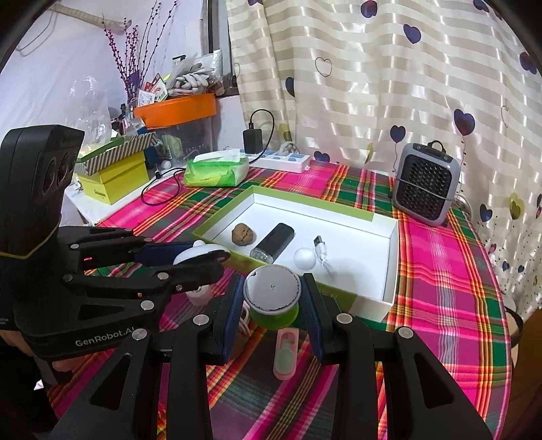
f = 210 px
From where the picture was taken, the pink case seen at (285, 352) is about 14.4 cm away.
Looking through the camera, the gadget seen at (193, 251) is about 13.5 cm away.
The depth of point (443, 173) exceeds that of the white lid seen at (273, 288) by 12.4 cm.
